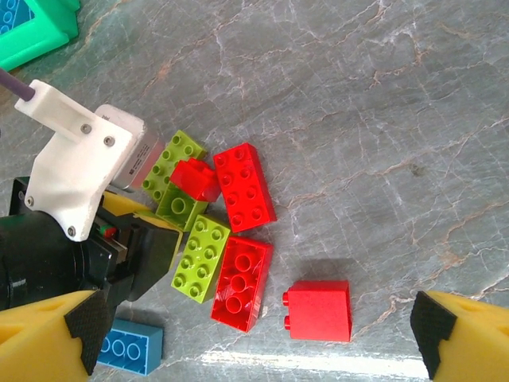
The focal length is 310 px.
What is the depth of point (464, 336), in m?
0.071
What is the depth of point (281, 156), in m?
0.251
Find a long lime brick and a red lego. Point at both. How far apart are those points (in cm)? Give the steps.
Long lime brick: pixel (195, 278), depth: about 24.6 cm
Red lego: pixel (250, 208), depth: about 23.6 cm
Offset across the image: about 7.1 cm
Depth offset = 24.6 - 23.6 = 1.0 cm
Distance = sqrt(offset across the image^2 + depth offset^2) = sqrt(7.1^2 + 1.0^2) = 7.2 cm
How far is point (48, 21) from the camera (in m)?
0.295
